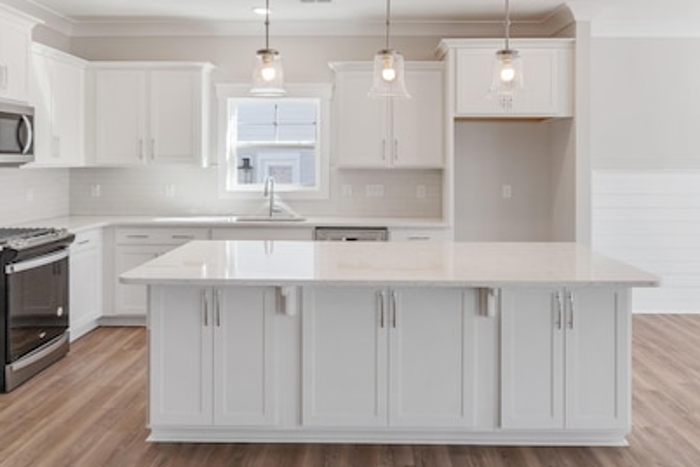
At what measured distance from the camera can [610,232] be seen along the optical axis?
20.0ft

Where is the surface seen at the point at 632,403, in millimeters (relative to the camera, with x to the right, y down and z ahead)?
(1629, 971, 3873)

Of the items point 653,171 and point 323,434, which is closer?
point 323,434

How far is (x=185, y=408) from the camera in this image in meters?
3.31

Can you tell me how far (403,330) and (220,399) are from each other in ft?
3.05

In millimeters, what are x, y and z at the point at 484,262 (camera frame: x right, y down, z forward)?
(670, 139, 3314)

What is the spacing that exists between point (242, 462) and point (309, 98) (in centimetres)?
361

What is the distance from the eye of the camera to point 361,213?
20.0ft

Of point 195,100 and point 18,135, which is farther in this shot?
point 195,100

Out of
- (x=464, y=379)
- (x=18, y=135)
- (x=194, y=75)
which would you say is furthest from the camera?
(x=194, y=75)

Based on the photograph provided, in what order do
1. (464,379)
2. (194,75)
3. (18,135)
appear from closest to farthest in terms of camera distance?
(464,379) → (18,135) → (194,75)

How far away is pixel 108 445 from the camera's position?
342cm

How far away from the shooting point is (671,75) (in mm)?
5908

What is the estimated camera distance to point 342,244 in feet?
13.0

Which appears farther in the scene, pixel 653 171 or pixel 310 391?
pixel 653 171

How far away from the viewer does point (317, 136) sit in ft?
19.9

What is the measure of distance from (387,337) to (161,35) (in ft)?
13.5

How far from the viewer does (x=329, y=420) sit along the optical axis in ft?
10.8

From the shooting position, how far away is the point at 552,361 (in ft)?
10.5

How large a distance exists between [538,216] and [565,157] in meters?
0.71

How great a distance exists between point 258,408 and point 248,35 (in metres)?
3.82

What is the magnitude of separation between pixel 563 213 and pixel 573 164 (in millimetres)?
465

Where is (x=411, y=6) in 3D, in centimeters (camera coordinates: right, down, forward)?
(50, -182, 522)
